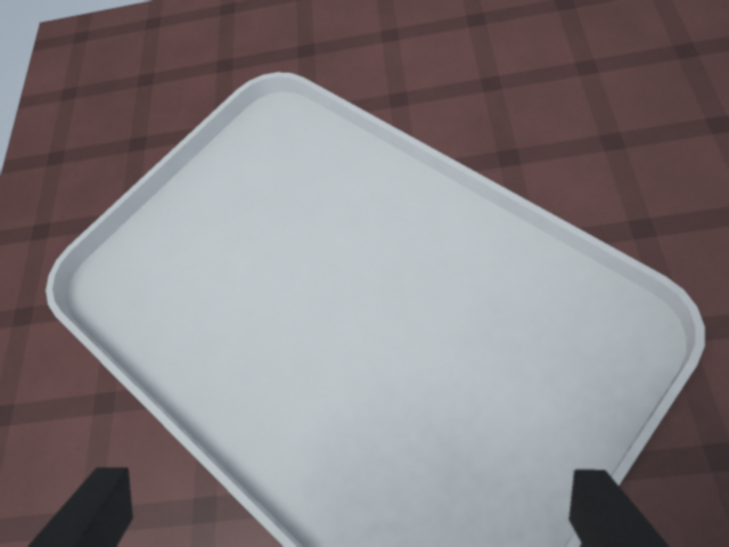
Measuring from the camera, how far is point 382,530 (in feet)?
0.67

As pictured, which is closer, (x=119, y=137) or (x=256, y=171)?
(x=256, y=171)

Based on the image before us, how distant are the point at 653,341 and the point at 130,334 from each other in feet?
0.68

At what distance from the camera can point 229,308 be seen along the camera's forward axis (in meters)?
0.25

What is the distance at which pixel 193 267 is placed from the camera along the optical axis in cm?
26.4

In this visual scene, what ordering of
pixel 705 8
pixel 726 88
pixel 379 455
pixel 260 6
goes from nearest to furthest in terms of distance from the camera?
1. pixel 379 455
2. pixel 726 88
3. pixel 705 8
4. pixel 260 6

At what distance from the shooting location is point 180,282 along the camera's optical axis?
0.858 feet

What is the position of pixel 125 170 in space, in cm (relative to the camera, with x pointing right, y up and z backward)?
(-12.0, 5.2, -30.0)

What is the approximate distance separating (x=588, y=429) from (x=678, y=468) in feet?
0.10

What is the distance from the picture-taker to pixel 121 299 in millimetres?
262

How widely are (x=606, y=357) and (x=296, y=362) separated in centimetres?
11.6

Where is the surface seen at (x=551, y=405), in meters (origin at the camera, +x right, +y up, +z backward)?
(0.067, -0.047, -0.213)

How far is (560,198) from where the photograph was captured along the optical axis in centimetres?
25.4

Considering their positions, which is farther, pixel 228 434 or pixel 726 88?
pixel 726 88

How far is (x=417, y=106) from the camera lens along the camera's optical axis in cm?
28.9

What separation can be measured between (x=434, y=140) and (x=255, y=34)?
127 millimetres

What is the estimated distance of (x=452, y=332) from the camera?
0.759 ft
